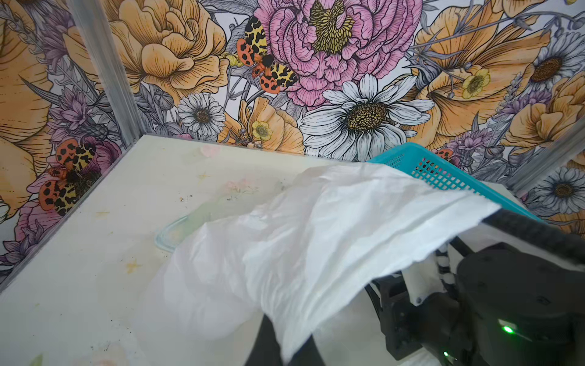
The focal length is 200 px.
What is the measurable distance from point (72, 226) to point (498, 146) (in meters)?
1.05

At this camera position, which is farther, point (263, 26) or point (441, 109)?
point (441, 109)

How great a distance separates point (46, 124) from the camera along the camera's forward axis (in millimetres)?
372

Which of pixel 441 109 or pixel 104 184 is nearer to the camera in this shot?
pixel 104 184

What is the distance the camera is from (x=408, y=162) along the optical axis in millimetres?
546

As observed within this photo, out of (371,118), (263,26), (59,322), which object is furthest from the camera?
(371,118)

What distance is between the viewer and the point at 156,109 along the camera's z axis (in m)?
0.56

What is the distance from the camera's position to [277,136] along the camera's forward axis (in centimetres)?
60.4

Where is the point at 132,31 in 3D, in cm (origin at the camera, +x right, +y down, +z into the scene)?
(-33.2, -29.4, 44.7)

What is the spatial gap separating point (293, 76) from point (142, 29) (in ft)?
1.12

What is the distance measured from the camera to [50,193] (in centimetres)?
39.4

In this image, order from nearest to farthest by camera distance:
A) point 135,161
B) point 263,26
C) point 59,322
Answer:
point 59,322 → point 263,26 → point 135,161

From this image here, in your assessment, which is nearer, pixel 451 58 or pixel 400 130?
pixel 451 58

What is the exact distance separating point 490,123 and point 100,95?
991 mm

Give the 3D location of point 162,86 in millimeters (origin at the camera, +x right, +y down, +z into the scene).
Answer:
(-310, -213, 523)

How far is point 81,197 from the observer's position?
0.46 metres

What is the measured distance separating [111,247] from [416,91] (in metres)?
0.72

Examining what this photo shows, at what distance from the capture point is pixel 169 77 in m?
0.51

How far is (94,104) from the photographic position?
0.47 metres

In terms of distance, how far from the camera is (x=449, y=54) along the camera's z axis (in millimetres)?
457

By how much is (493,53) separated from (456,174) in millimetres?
257

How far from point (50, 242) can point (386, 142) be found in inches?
30.21

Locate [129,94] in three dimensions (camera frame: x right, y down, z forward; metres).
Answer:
(-0.400, -0.197, 0.529)
